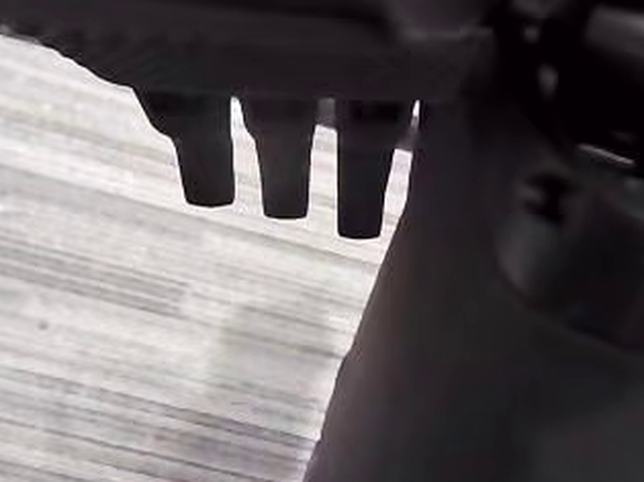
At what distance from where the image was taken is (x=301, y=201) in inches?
5.58

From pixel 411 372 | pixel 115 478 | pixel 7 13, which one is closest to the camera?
pixel 7 13

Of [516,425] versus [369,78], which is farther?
[516,425]

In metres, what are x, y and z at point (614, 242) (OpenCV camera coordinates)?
(0.028, 0.000, 0.057)

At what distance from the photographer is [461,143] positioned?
0.066 metres

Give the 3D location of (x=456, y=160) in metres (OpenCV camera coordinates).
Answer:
(0.015, -0.009, 0.067)

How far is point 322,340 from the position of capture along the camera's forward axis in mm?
630

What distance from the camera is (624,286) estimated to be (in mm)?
59

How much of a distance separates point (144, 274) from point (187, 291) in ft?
0.154

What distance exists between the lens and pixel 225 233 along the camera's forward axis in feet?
2.173

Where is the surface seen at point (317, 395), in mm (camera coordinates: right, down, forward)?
(-3, 155, 611)

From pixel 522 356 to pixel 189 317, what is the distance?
583 millimetres

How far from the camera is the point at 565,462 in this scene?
8.8cm

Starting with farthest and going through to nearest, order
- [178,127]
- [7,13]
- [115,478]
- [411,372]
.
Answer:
1. [115,478]
2. [178,127]
3. [411,372]
4. [7,13]

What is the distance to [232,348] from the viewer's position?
0.621m

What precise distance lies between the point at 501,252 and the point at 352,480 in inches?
2.42

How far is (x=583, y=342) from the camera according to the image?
64mm

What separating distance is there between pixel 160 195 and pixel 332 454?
589 millimetres

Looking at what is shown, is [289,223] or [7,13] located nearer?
[7,13]

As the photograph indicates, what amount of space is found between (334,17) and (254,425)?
1.916 feet

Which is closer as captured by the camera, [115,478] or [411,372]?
[411,372]

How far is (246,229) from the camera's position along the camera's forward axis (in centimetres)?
66.6

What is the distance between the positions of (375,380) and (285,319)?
544 mm
